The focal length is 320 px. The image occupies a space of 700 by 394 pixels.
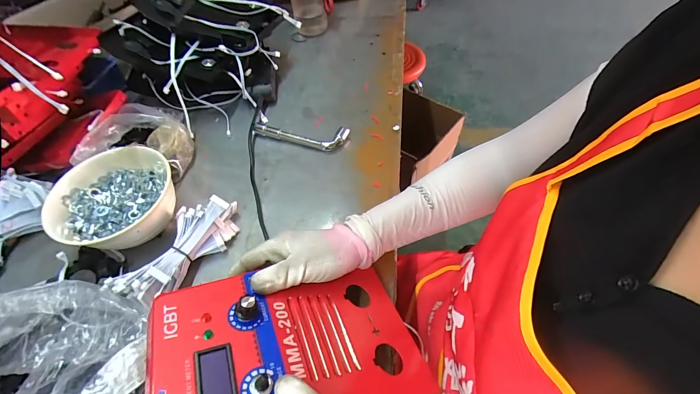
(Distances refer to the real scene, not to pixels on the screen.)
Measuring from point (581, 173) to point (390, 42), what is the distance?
1.956 ft

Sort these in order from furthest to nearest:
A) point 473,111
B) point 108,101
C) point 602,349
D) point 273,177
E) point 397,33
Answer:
point 473,111 > point 397,33 > point 108,101 > point 273,177 > point 602,349

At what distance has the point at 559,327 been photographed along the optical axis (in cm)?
19.9

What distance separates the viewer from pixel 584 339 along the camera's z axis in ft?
0.596

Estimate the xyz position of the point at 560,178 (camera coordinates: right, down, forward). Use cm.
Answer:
(15.3, -1.3, 23.1)

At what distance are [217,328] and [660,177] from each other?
306 mm

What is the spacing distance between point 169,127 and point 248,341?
389 millimetres

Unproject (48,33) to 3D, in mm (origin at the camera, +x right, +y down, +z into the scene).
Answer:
(-530, -286, 557)

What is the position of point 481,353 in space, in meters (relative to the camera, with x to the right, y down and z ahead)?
(0.106, 0.127, 0.256)

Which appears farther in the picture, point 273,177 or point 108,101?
point 108,101

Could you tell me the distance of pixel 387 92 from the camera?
603mm

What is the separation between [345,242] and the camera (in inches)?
12.69

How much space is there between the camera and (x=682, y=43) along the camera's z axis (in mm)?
190

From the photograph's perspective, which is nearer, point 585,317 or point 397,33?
point 585,317

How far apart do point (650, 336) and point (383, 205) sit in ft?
0.806

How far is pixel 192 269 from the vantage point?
419 mm

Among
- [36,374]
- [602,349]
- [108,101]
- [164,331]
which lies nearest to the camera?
[602,349]

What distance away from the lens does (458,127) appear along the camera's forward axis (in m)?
1.187

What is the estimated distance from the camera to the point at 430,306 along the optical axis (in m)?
0.494

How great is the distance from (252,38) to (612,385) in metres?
0.616

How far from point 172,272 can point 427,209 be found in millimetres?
309

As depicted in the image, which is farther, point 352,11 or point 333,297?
point 352,11

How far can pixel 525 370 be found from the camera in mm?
202
